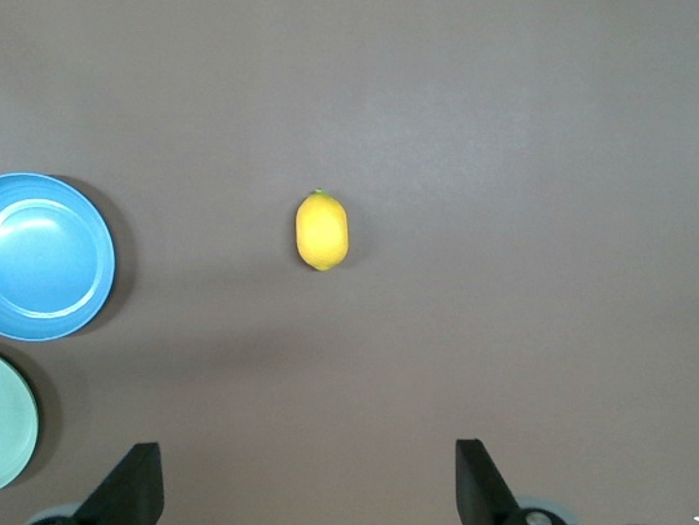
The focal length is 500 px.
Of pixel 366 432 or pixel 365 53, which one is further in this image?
pixel 366 432

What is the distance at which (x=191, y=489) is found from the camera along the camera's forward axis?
0.648 m

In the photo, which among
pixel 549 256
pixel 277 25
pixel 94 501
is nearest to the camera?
pixel 94 501

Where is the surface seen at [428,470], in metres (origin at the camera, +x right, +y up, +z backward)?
(0.103, -0.270, -0.648)

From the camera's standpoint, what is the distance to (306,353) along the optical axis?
0.630 m

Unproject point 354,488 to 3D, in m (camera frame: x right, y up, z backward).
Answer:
(0.007, -0.295, -0.650)

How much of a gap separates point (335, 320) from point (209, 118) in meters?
0.287

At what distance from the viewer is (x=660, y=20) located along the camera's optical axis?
58.8cm

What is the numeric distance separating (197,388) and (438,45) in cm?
51.3

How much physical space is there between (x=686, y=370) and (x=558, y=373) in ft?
0.545

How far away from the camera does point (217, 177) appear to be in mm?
601

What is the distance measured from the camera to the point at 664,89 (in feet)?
1.962

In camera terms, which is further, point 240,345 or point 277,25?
point 240,345

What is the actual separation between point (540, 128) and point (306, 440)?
0.484m

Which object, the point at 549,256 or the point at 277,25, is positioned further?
the point at 549,256

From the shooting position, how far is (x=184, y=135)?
59.4 centimetres

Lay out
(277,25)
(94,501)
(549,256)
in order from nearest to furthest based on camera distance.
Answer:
(94,501) → (277,25) → (549,256)

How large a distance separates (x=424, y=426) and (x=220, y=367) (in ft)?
0.891

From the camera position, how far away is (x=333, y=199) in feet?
1.850

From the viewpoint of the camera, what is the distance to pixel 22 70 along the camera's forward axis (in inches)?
22.86

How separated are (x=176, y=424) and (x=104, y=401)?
0.097 metres

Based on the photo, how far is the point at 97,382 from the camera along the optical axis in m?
0.629

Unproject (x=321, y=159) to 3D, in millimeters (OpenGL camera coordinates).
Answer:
(-34, 123, -601)
